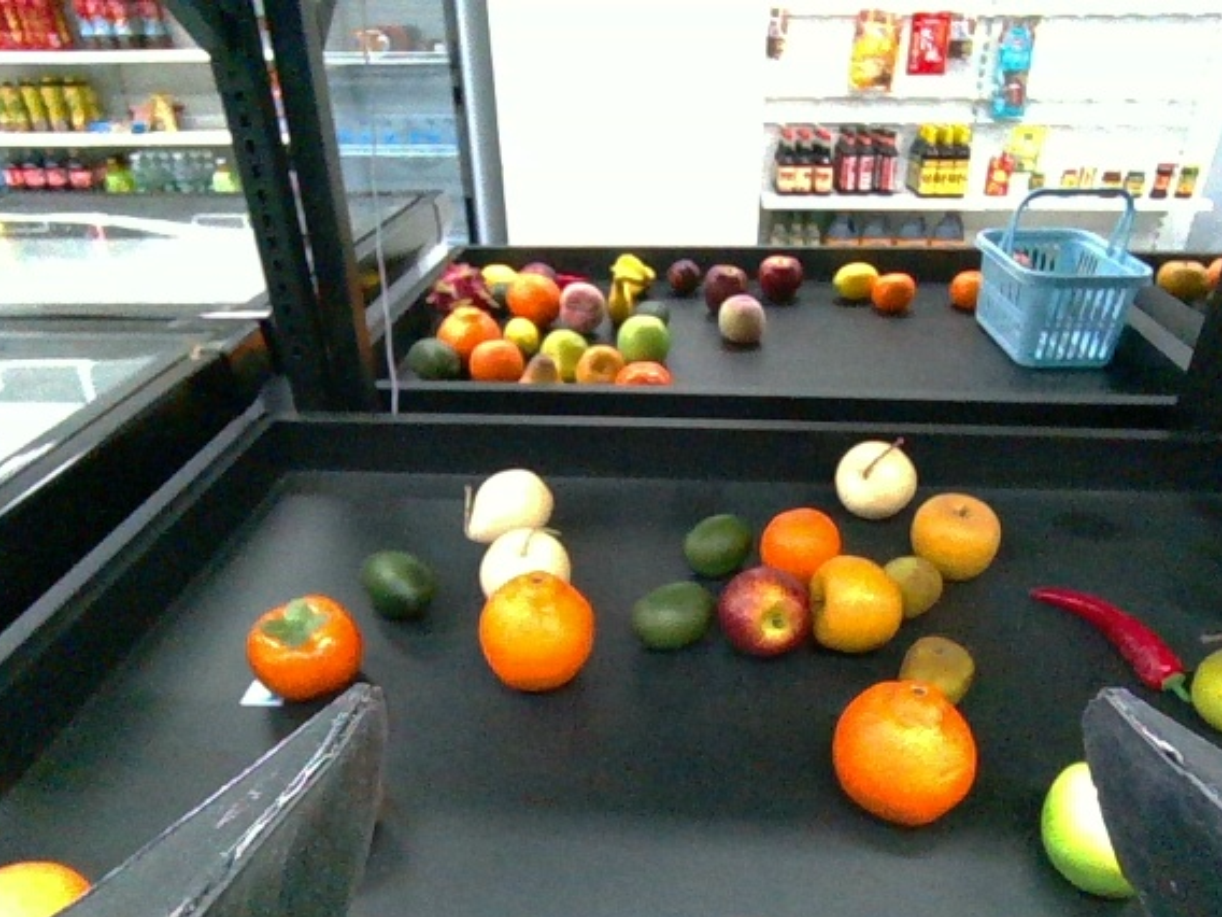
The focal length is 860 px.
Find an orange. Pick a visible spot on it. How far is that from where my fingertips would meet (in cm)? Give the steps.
Where the fingertips would meet: at (725, 719), depth: about 10.0 cm
Orange: at (904, 754), depth: about 58.0 cm
Ahead = object depth - fingertip depth = 58.0 - 10.0 = 48.0 cm
Right of the fingertips: about 15.9 cm
Down from the fingertips: about 13.2 cm
Straight-line distance = sqrt(ahead^2 + right^2 + down^2) = sqrt(48.0^2 + 15.9^2 + 13.2^2) = 52.3 cm
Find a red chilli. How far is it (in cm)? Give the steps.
Location: (1139, 644)
Opposite edges: (1061, 588), (1184, 685)
Apparent span = sqrt((1184 - 1061)^2 + (685 - 588)^2) = 157 px
Actual span: about 14.6 cm
Depth = focal length * actual span / apparent span = 860 * 14.6 / 157 = 80.0 cm
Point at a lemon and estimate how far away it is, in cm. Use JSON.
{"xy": [857, 278], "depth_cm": 170.9}
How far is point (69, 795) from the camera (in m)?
0.635
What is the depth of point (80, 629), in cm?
71.5
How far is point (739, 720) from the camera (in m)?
0.700
